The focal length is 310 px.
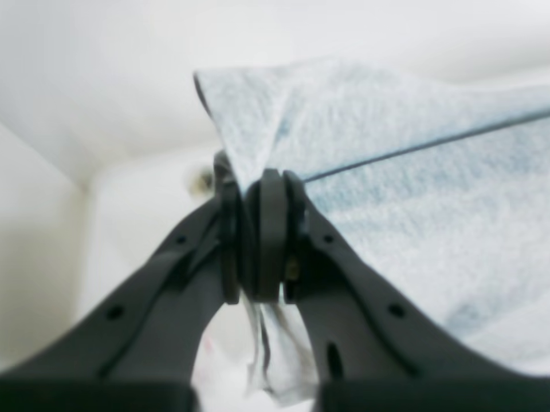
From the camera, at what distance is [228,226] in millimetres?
93

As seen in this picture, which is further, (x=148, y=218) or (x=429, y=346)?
(x=148, y=218)

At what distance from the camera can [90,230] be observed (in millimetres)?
652

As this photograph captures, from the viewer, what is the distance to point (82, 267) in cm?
60.8

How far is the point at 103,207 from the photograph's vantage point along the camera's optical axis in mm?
676

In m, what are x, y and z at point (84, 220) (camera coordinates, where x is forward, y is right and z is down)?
(0.665, -0.421, 0.031)

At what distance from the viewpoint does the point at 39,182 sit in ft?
1.906

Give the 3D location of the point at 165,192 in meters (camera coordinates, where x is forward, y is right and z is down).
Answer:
(0.651, -0.234, -0.029)

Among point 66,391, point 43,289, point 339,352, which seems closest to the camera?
point 66,391

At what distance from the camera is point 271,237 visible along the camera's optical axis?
9.2 centimetres

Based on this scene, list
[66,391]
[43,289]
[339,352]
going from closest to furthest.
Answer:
[66,391] → [339,352] → [43,289]

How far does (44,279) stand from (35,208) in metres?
0.137

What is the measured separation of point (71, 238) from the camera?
627 millimetres

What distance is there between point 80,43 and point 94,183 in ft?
1.058

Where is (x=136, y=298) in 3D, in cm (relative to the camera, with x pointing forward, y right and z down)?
(6.3, -2.9, 1.9)

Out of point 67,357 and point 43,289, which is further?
point 43,289

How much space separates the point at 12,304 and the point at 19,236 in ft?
0.390

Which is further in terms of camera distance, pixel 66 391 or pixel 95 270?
pixel 95 270

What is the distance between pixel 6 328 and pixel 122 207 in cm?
28.9

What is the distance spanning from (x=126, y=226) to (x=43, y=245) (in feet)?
0.498

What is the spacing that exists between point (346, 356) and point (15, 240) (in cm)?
65.8

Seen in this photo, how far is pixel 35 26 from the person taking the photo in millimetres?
424

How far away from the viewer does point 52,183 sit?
1.999 ft
